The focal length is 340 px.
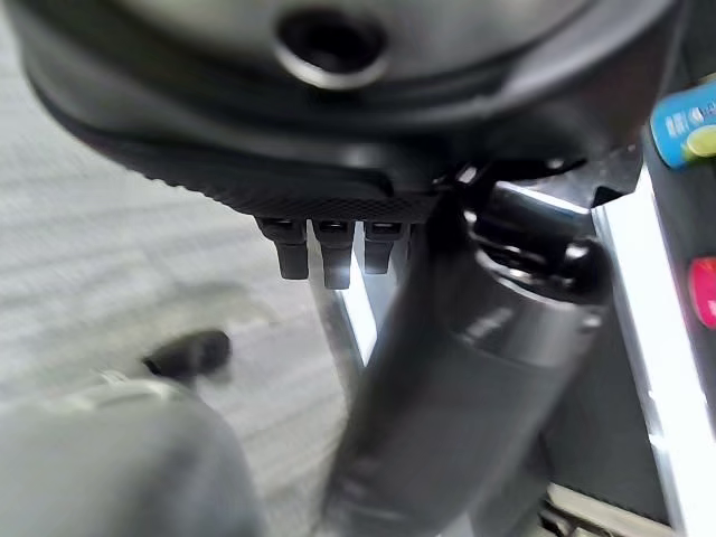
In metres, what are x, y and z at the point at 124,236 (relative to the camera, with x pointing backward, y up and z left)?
(-0.559, 0.075, 0.409)

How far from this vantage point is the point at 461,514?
0.103 m

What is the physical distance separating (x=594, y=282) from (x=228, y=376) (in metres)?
0.633

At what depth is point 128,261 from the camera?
558 mm

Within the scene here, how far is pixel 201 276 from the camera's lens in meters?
0.597

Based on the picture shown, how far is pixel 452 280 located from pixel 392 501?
0.075 m

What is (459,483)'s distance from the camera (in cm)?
9.7

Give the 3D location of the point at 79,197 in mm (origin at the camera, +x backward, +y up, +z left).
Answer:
(-540, 135, 468)

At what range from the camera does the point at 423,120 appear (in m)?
0.055

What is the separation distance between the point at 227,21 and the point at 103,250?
65.4cm

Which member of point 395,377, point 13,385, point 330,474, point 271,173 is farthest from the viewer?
point 13,385

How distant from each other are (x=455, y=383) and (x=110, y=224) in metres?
0.661

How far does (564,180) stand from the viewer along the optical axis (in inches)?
2.65

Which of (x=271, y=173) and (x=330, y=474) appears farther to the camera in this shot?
(x=330, y=474)

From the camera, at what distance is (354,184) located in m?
0.067

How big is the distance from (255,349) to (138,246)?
260 mm

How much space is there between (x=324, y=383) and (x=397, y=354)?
626 mm

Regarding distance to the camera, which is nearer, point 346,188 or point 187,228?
point 346,188

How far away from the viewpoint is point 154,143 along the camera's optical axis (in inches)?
2.26

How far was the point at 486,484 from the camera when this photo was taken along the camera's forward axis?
0.317ft

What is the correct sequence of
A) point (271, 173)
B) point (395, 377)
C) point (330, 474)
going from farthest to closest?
point (330, 474)
point (395, 377)
point (271, 173)

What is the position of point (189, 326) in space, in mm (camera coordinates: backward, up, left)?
(-582, -76, 315)

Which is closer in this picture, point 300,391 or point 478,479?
point 478,479
